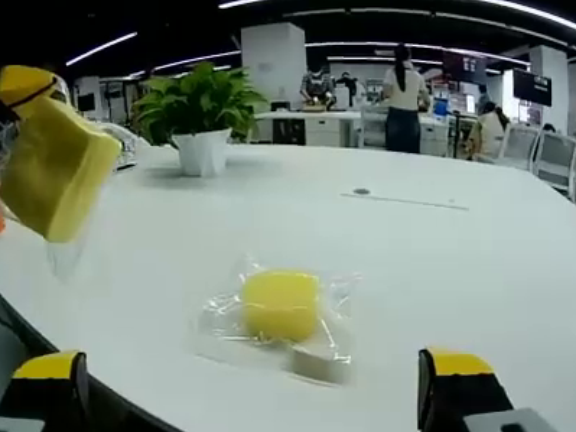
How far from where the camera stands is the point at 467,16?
3.671m

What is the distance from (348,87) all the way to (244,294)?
5.665m

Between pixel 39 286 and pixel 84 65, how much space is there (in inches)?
263.04

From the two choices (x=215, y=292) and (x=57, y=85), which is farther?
(x=215, y=292)

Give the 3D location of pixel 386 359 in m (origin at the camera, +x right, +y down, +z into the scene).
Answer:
(0.092, 0.128, 0.244)

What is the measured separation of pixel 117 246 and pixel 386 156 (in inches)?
36.05

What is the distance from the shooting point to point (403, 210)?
1.877 feet

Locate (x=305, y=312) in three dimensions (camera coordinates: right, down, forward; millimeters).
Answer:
(17, 86, 260)

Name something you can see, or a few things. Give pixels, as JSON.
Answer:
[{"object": "clear bag", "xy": [57, 169]}]

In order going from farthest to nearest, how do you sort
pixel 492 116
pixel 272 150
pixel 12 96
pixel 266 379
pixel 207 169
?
pixel 492 116, pixel 272 150, pixel 207 169, pixel 266 379, pixel 12 96

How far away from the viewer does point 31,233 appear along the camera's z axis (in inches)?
19.58

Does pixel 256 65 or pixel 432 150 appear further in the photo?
pixel 256 65

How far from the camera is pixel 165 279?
0.366 meters

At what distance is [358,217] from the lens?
1.786 feet

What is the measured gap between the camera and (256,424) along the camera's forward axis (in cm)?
18.7

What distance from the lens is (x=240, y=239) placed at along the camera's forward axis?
47.3 cm

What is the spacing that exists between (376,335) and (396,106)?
2729mm

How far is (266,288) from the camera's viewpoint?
0.284m
